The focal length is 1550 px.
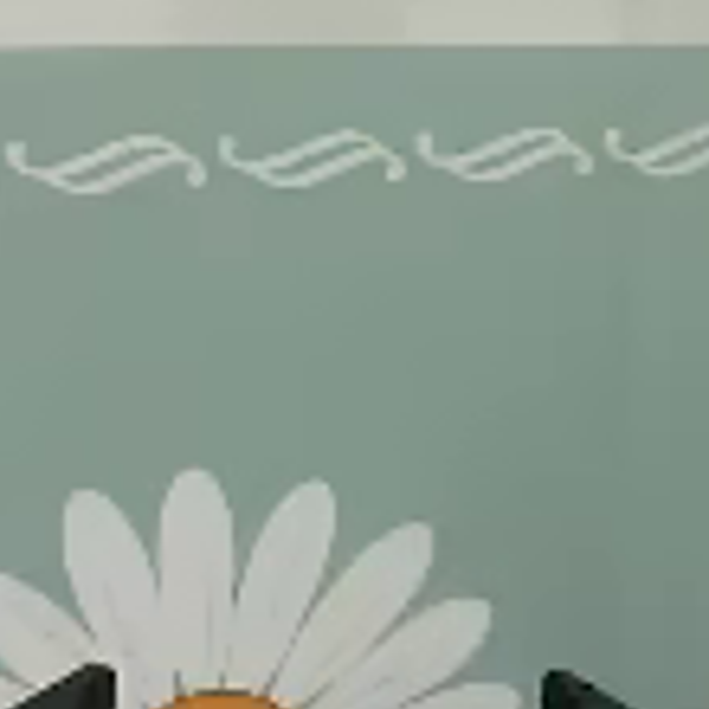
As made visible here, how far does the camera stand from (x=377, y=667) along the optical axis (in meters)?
0.28

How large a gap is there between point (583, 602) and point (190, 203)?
0.11 m

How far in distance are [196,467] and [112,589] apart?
1.03 inches

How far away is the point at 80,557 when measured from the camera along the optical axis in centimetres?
26.8

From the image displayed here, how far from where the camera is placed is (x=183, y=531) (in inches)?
10.70

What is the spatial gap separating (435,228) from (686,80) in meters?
0.05

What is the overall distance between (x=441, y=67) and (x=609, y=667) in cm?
11.8

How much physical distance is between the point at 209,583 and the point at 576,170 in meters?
0.10

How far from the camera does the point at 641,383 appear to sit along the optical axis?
28.9 centimetres

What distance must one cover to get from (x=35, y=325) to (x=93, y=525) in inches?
1.42

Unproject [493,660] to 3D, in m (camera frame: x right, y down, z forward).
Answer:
(0.026, 0.058, 0.291)

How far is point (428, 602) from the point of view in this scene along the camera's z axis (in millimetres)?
286

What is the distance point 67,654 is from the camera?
26.9 centimetres

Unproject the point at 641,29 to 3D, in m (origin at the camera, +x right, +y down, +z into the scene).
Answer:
(0.051, -0.057, 0.279)

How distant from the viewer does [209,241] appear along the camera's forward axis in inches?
10.44

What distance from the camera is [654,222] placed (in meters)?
0.28

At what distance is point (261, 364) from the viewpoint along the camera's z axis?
27.1 centimetres

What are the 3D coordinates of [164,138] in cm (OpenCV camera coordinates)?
(-3.1, -3.6, 26.1)
